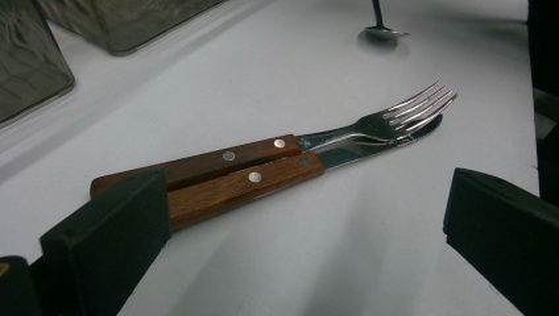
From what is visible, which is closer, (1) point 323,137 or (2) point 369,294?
(2) point 369,294

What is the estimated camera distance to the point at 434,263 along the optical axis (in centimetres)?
13.0

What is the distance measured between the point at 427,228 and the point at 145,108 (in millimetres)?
166

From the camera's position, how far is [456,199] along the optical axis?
75 mm

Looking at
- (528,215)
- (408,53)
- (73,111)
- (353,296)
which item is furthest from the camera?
(408,53)

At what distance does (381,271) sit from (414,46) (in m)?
0.21

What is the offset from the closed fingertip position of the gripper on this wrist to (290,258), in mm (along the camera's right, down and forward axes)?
(-5, 36, 9)

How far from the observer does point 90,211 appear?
6.1 centimetres

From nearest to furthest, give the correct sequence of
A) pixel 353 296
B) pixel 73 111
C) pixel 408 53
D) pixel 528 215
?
pixel 528 215
pixel 353 296
pixel 73 111
pixel 408 53

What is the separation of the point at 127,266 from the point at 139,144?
0.10 m

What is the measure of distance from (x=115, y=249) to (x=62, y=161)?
10.5cm

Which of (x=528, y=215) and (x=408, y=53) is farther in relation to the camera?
(x=408, y=53)

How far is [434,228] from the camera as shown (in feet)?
0.46

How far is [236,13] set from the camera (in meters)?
0.25

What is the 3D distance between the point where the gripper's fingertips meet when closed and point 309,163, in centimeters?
3.1

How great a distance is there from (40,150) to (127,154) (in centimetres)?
4.1

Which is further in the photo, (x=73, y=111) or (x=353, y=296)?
(x=73, y=111)

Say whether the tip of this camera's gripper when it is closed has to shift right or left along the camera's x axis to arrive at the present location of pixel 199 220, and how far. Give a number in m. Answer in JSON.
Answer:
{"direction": "left", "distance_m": 0.045}

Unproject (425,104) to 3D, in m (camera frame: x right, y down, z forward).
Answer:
(0.098, -0.036, 0.192)

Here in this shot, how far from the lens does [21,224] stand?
0.12 m

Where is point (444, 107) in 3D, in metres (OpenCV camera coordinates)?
(0.113, -0.035, 0.194)

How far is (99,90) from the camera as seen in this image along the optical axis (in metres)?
0.17

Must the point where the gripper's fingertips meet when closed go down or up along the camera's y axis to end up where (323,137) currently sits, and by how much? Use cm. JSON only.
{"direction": "up", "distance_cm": 1.9}

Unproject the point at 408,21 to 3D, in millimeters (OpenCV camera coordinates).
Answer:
(128, -136, 283)

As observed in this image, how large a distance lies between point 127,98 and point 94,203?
0.12m

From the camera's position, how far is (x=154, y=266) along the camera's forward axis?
0.11 m

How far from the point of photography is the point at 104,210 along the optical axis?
6.1 cm
